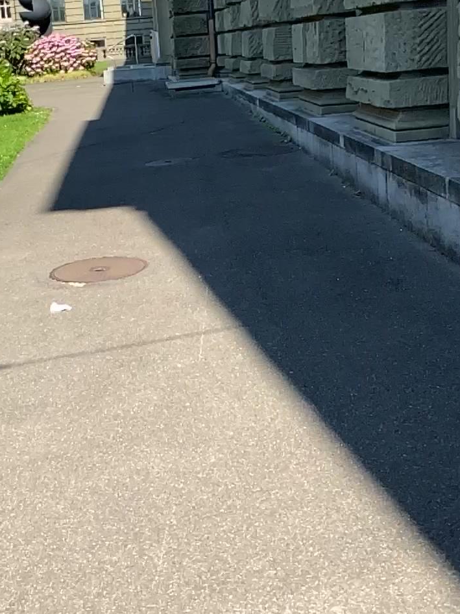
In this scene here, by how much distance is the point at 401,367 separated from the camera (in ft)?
15.0

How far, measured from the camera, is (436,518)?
10.7 ft

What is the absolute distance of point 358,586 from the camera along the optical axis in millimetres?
2950

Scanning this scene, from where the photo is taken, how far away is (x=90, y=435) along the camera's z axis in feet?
13.7

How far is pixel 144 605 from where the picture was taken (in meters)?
2.94

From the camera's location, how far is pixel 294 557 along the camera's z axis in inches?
124

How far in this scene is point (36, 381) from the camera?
15.8ft

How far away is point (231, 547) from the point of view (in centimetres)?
323
